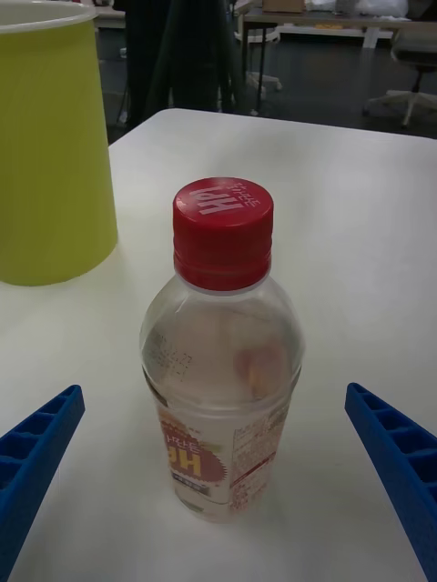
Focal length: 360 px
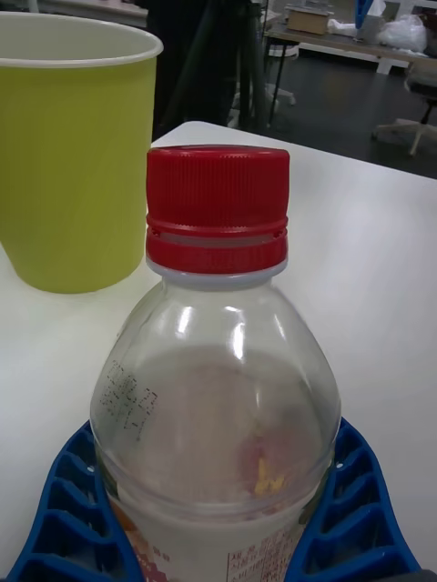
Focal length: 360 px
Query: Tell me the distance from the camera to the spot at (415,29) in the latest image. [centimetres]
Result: 209.8 cm
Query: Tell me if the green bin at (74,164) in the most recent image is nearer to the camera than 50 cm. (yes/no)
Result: Yes
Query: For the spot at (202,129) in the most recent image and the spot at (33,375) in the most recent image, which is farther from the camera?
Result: The spot at (202,129) in the most recent image
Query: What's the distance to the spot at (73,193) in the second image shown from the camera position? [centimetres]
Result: 31.3 cm
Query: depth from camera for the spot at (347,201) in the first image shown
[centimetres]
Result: 52.7 cm
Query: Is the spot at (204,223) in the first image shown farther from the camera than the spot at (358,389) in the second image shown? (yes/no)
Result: No
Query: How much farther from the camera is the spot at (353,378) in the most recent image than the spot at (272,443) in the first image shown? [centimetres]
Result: 17.6 cm
